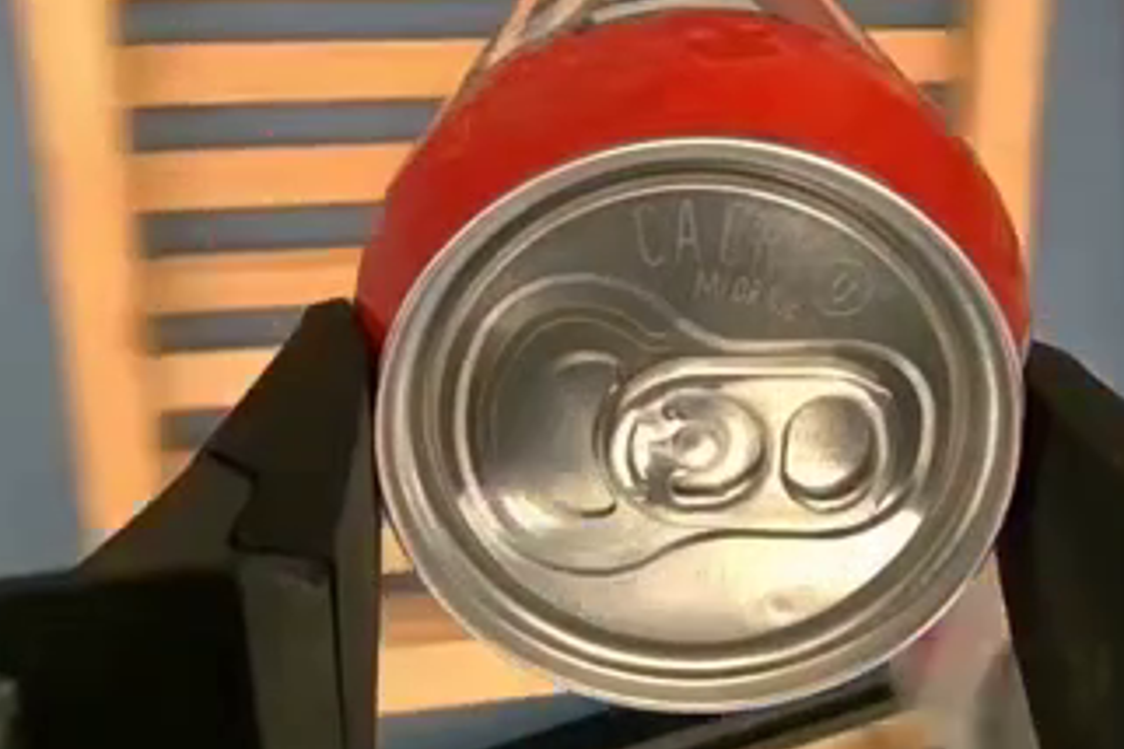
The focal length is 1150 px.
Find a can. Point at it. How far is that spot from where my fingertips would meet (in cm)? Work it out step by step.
Where the fingertips would meet: pixel (726, 408), depth ≈ 10.9 cm
Can: pixel (698, 306), depth ≈ 8.8 cm
Forward = object depth - fingertip depth = 8.8 - 10.9 = -2.1 cm
Right of the fingertips ≈ -0.4 cm
Down from the fingertips ≈ -1.1 cm
Straight-line distance = √(forward² + right² + down²) = √((-2.1)² + (-0.4)² + (-1.1)²) = 2.4 cm
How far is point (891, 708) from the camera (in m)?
0.342
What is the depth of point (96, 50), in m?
0.265
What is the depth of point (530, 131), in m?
0.089
